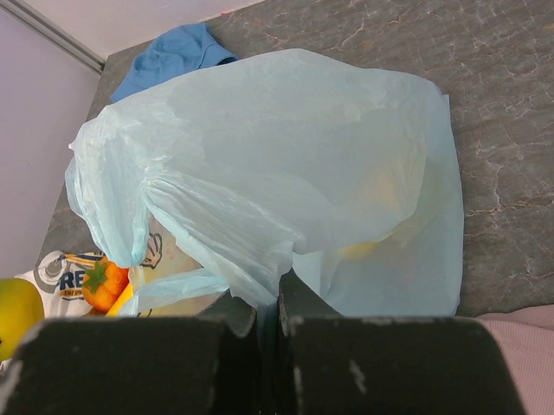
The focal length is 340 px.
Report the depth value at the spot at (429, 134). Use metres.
0.327 metres
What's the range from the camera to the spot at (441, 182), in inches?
12.8 inches
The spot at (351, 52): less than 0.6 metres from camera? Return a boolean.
true
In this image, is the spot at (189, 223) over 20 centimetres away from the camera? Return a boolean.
false
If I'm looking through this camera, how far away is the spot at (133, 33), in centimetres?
71.1 centimetres
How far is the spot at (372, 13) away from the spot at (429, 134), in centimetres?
21.9 centimetres
